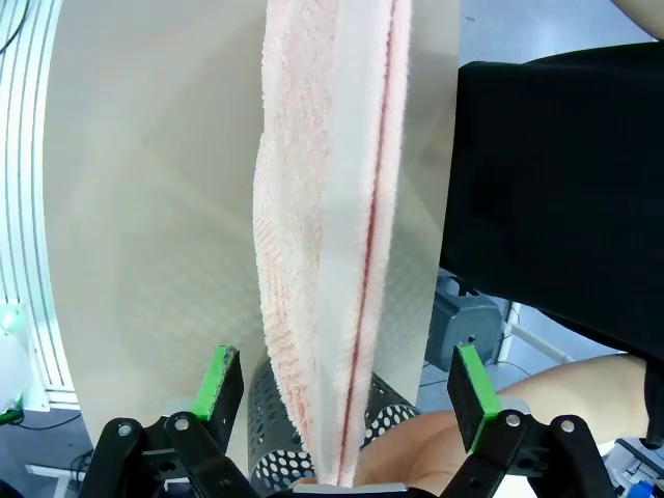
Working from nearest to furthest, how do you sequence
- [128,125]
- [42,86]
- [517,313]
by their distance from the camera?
[128,125] → [42,86] → [517,313]

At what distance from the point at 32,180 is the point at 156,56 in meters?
0.328

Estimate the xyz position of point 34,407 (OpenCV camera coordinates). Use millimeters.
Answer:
(-626, 319, 556)

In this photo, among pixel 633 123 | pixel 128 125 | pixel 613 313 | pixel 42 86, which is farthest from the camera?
pixel 42 86

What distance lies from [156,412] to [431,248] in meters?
0.515

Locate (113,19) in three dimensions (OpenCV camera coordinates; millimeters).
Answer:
(-286, -307, 357)

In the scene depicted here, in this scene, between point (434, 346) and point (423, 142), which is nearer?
point (423, 142)

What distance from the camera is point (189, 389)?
0.522m

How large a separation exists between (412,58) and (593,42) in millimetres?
2241

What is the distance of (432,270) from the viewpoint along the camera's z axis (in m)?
0.600

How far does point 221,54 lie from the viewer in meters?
0.419

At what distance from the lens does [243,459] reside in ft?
1.918

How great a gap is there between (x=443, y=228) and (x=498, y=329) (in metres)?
0.936

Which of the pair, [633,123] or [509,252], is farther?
[509,252]

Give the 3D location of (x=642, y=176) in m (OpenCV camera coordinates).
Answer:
(0.308, -0.078, 0.276)

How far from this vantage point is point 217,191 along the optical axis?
0.465 metres

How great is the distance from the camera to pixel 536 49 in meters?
1.574

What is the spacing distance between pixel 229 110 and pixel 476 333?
47.26 inches

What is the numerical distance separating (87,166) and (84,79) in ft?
0.383

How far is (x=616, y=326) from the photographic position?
0.328 m

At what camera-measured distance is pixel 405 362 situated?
0.634 metres

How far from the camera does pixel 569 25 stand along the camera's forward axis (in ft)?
5.280

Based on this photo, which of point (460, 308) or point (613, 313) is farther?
point (460, 308)
